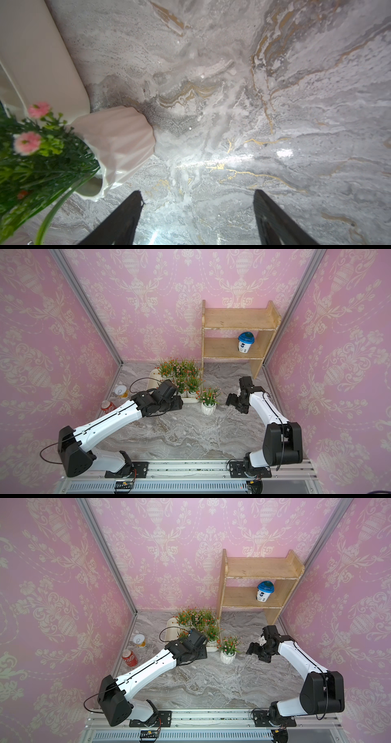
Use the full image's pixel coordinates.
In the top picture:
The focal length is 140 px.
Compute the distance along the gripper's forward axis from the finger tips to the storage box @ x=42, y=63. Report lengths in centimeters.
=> 11.6 cm ahead.
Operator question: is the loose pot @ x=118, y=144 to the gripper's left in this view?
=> yes
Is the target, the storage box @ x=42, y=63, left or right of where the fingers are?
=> Left.
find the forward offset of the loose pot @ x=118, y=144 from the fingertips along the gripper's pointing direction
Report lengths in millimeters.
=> Something like 57 mm.
